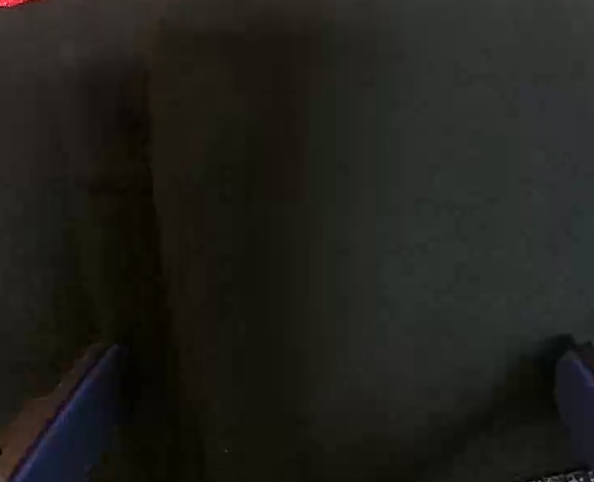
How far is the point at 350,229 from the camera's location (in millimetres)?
104

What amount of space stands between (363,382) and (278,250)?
0.032 metres

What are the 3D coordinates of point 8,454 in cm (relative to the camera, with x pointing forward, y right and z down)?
(7.0, -4.9, 3.7)

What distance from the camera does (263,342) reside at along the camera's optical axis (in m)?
0.102

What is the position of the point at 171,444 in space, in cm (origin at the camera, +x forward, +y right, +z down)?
(10.3, -2.8, 4.5)

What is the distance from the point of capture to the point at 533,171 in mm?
104

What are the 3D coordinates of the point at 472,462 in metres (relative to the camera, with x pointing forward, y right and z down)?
(0.100, 0.038, 0.050)

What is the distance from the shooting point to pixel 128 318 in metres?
0.107

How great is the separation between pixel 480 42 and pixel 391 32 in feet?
0.073

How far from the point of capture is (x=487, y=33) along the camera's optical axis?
11.0cm

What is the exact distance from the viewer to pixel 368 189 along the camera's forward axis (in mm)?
105

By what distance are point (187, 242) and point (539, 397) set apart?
8.5 cm

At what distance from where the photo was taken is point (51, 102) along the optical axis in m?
0.115

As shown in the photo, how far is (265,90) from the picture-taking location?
110 millimetres

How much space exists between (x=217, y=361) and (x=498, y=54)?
95 mm

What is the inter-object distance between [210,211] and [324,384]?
43 millimetres

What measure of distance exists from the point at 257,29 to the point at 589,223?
91 millimetres

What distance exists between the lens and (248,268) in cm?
10.4
